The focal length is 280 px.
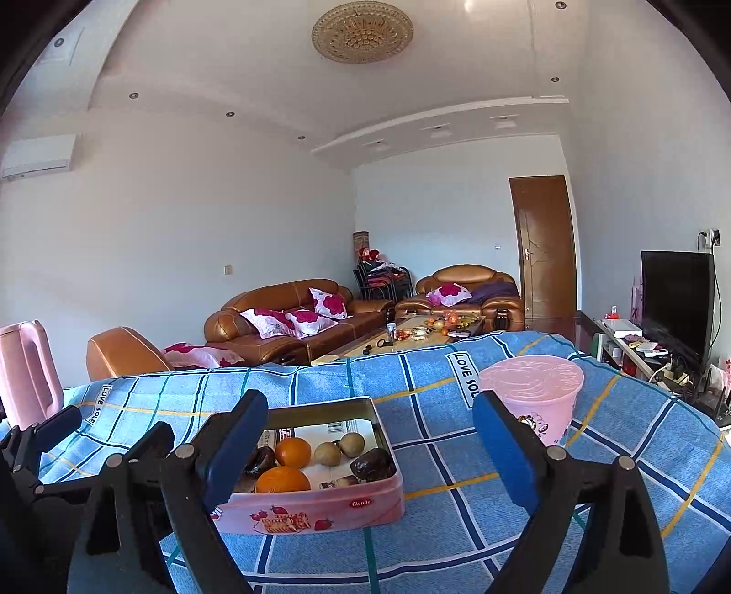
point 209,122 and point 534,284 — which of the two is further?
point 534,284

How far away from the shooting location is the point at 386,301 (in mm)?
3666

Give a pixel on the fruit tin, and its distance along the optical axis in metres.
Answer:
[315,507], 0.166 metres

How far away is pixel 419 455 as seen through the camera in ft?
0.858

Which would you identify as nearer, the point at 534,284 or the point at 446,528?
the point at 446,528

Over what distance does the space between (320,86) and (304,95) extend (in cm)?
22.2

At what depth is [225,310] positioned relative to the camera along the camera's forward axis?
243.0 centimetres

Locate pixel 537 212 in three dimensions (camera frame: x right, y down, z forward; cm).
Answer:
(246.6, -148.4, 336.7)

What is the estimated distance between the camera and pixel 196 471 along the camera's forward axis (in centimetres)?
6.2

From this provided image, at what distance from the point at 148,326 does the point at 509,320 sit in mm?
3572

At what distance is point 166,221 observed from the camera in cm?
195.9

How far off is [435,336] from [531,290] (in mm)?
2717

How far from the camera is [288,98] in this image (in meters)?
2.293

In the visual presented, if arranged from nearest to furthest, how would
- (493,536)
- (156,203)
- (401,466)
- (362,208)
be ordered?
(493,536), (401,466), (156,203), (362,208)

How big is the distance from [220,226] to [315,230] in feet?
4.991

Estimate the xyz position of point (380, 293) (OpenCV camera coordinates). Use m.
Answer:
(0.177, -0.306, 4.033)

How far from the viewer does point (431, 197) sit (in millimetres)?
4025

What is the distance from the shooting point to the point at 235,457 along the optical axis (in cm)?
7.8
